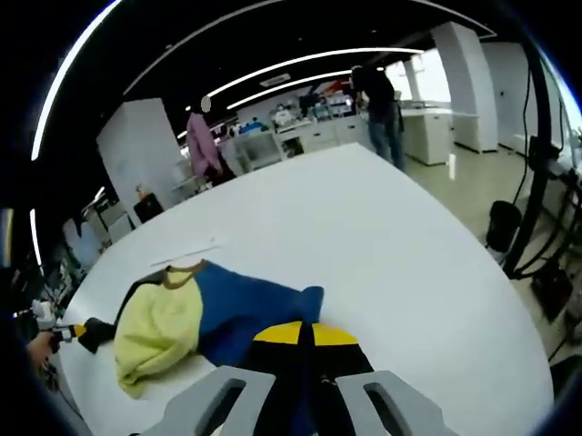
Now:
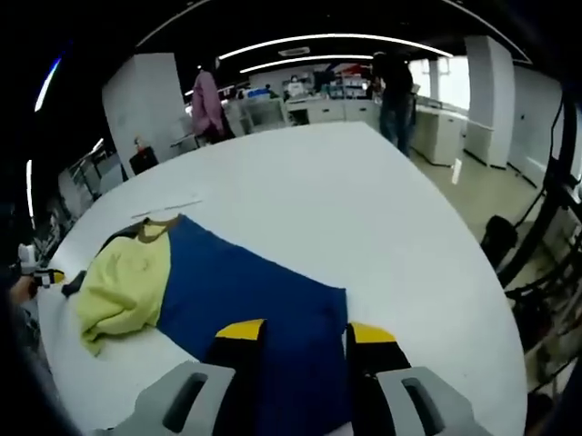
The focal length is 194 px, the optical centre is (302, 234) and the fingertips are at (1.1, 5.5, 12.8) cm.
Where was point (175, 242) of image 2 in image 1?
[202, 284]
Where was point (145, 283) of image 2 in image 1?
[182, 323]
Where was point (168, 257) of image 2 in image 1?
[199, 298]
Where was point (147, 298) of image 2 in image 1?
[185, 335]
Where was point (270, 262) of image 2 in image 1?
[296, 290]
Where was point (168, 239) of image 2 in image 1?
[196, 283]
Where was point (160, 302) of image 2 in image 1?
[196, 337]
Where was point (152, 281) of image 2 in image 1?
[187, 320]
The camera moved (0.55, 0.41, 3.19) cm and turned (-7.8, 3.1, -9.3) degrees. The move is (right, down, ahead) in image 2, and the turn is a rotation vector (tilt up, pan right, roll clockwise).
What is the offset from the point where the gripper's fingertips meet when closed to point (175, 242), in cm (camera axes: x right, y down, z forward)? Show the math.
In image 1: (202, 284)
Lens distortion: too large to triangulate
Depth by eye ≈ 25.0 cm
Right of the camera ≈ -19.4 cm
Down from the camera ≈ 1.2 cm
From the fingertips = (right, down, depth) - fingertips = (-19.4, 1.2, 25.0) - (1.1, 5.5, 12.8) = (-20.5, -4.3, 12.2) cm
Between the fingers? no
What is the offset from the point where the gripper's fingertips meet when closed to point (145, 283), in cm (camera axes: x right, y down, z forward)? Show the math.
In image 1: (182, 323)
Lens distortion: too large to triangulate
Depth by eye ≈ 17.8 cm
Right of the camera ≈ -19.6 cm
Down from the camera ≈ 6.2 cm
From the fingertips = (right, down, depth) - fingertips = (-19.6, 6.2, 17.8) - (1.1, 5.5, 12.8) = (-20.7, 0.7, 5.0) cm
Between the fingers? no
